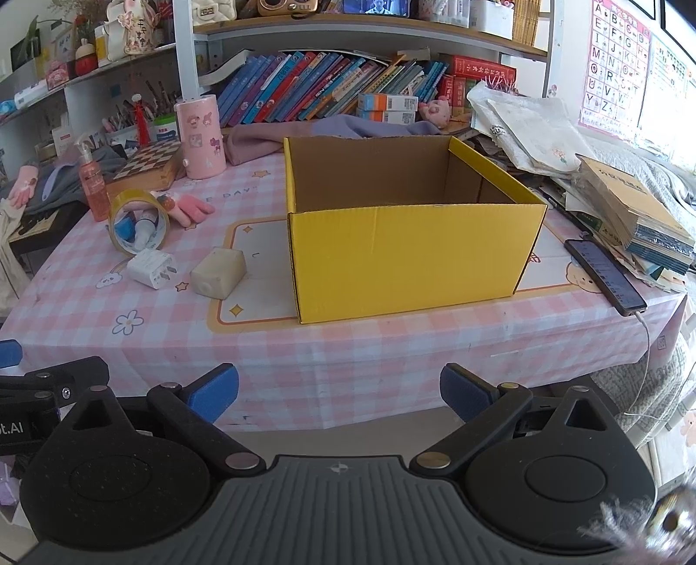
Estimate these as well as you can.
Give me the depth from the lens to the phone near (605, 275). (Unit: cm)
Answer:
Approximately 34.7 cm
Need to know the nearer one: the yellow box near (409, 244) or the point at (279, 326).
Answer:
The yellow box near (409, 244)
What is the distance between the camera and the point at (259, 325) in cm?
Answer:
Approximately 30.3 cm
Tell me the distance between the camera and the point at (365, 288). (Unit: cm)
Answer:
Approximately 28.4 cm
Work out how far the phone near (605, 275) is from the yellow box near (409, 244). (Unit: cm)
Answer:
Approximately 33.7 cm
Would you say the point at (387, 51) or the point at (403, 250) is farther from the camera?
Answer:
The point at (387, 51)
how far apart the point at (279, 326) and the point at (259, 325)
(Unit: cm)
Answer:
Approximately 2.0 cm
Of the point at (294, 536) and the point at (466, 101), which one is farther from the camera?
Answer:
The point at (466, 101)
